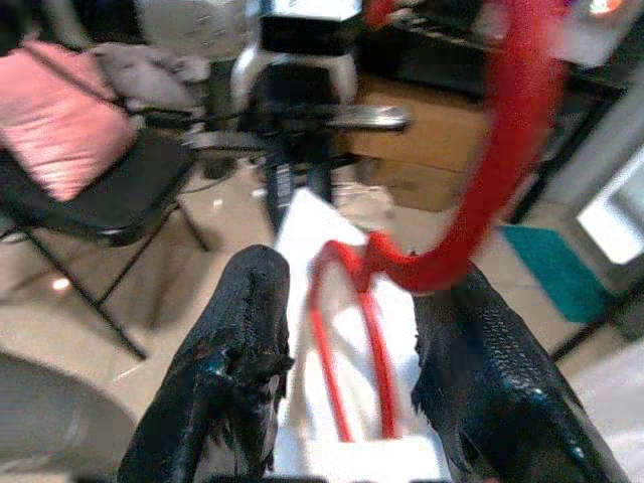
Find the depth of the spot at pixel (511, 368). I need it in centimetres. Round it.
6 cm
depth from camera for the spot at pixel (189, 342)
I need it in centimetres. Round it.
6 cm
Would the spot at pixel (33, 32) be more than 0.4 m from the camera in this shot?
no
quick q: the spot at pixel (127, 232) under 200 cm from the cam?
yes
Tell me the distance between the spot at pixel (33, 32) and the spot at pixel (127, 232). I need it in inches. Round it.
25 in
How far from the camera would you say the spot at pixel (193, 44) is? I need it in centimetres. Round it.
24 cm
